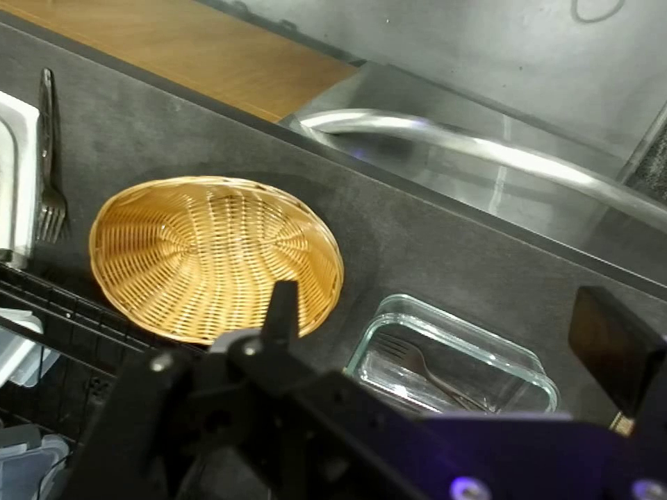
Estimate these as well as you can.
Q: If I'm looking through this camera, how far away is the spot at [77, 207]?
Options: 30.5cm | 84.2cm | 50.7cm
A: 50.7cm
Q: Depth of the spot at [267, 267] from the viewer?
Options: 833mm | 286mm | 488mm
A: 488mm
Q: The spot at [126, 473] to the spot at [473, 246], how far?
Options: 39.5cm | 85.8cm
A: 39.5cm
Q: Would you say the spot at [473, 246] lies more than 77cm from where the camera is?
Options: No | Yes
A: No
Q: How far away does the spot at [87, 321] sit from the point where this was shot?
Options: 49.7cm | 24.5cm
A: 49.7cm
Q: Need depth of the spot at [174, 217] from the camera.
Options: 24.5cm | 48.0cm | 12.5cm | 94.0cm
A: 48.0cm
